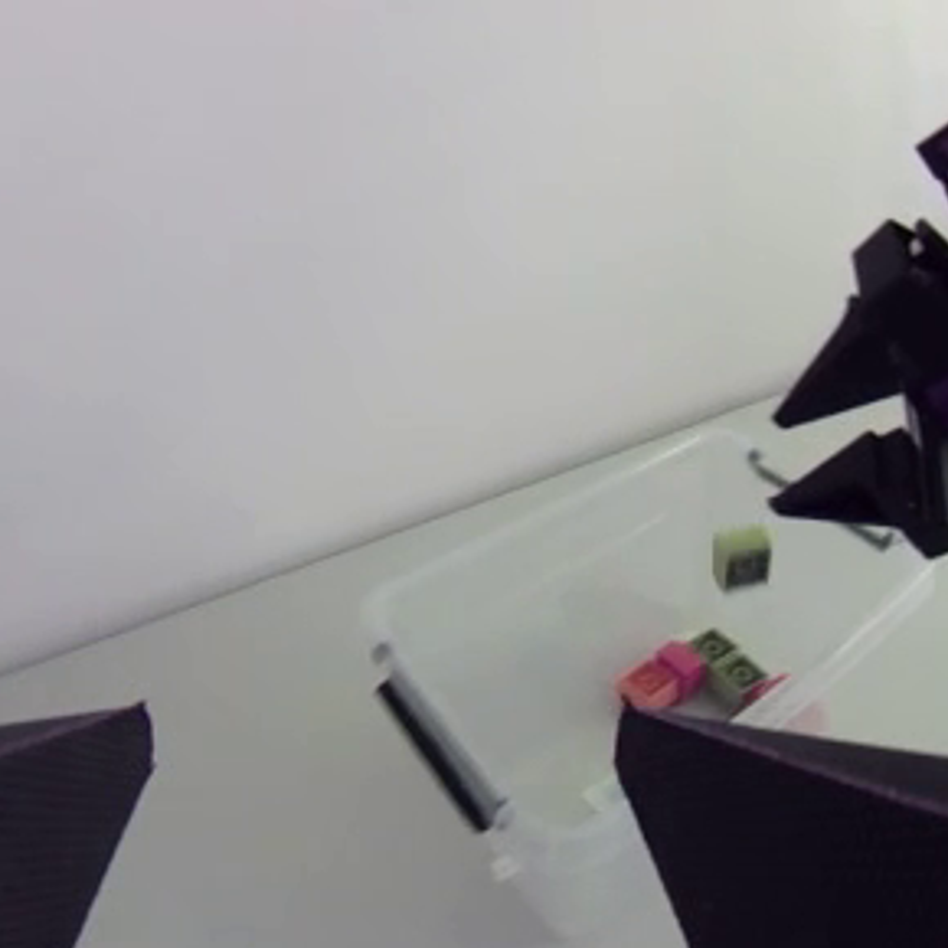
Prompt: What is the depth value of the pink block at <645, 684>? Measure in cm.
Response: 49.4 cm

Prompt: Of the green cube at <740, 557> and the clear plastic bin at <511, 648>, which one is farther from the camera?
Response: The clear plastic bin

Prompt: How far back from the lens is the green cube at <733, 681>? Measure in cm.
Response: 47.6 cm

